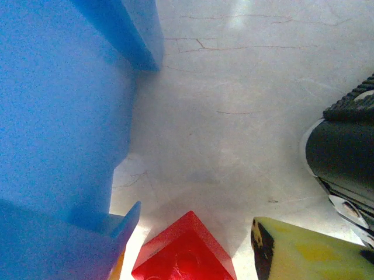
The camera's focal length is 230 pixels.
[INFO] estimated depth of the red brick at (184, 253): 3 inches
